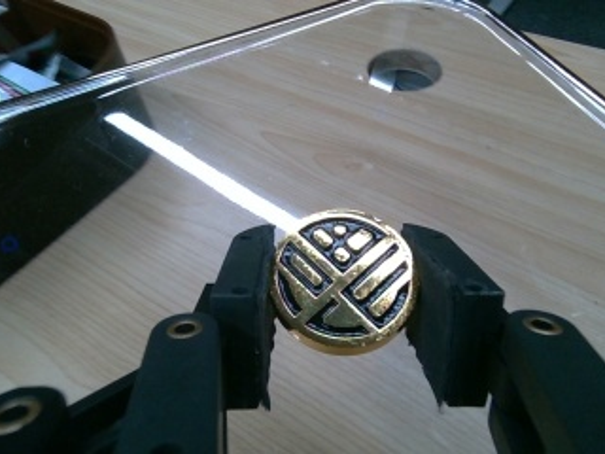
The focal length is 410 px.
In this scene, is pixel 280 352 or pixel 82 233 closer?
pixel 280 352

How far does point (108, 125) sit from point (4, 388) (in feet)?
0.418

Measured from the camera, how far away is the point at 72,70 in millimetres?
231

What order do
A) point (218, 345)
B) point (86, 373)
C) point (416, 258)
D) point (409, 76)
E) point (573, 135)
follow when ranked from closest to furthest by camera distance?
1. point (218, 345)
2. point (416, 258)
3. point (86, 373)
4. point (573, 135)
5. point (409, 76)

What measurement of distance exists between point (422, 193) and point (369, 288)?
5.78 inches

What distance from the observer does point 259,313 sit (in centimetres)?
7.1

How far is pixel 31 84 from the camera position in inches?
8.01

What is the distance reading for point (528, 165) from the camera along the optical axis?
22.4cm

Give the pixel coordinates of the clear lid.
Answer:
[507,171]

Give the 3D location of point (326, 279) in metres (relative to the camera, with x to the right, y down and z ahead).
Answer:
(0.005, 0.010, 0.083)

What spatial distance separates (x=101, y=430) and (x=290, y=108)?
231mm

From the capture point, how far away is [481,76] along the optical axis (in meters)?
0.274

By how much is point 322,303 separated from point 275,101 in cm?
21.6

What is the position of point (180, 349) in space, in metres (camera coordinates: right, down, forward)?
(-0.018, 0.018, 0.062)

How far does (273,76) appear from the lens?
28.7 centimetres

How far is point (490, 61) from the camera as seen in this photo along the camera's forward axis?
0.931 ft

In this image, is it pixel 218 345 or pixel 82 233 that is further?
pixel 82 233

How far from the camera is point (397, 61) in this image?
29.1 cm
